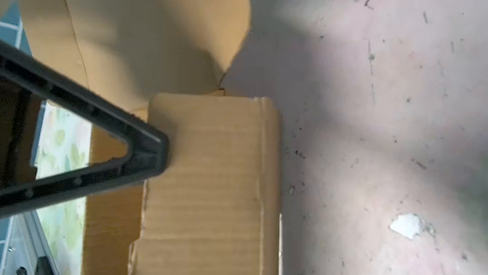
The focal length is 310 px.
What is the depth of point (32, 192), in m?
0.107
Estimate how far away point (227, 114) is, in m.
0.132
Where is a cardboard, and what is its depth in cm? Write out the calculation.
Location: (209, 205)
Endpoints: (139, 236), (278, 236)
Span in the image = 278 - 139 = 139 px
Real span: about 5.8 cm
Distance from the camera = focal length * real span / span in the image = 310 * 5.8 / 139 = 12.9 cm
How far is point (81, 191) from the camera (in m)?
0.113
